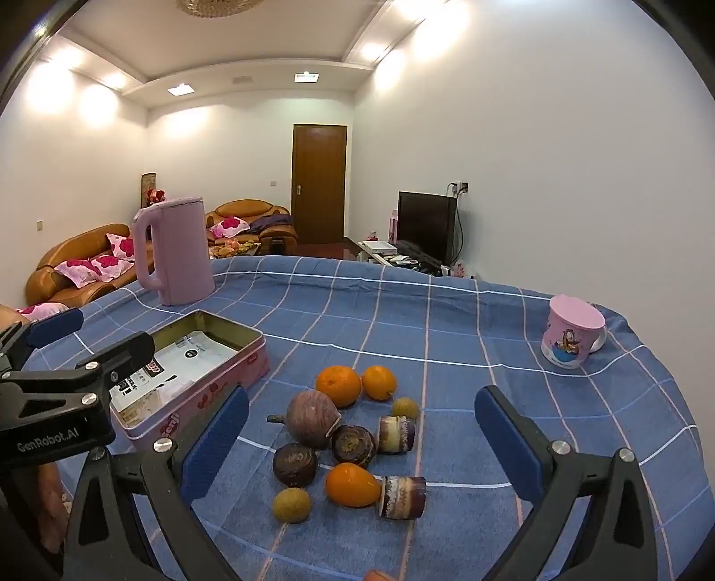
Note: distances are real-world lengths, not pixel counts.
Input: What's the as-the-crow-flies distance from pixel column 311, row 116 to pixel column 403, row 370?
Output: 462 cm
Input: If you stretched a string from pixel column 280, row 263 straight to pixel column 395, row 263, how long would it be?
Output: 146 cm
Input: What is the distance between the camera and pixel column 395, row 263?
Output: 194 cm
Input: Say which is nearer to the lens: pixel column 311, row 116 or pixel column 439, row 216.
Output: Pixel column 439, row 216
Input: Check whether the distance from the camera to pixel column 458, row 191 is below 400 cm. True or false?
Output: True
